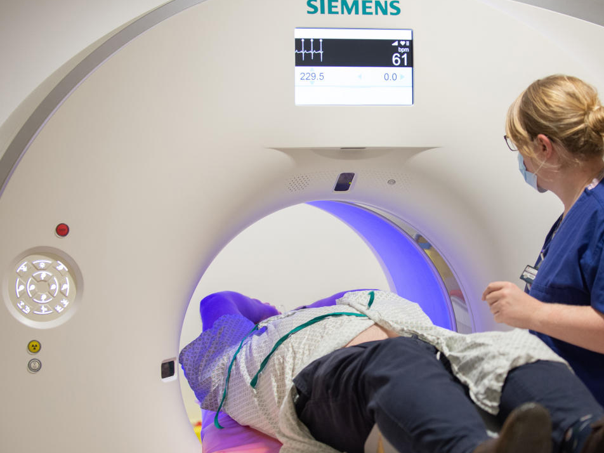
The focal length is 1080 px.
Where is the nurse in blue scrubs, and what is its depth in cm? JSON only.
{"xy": [603, 270], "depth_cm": 217.0}
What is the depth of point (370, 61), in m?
2.62
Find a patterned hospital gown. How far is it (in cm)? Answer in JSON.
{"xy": [321, 341], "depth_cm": 245.2}
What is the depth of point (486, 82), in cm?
265.9
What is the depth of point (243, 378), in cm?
261.2
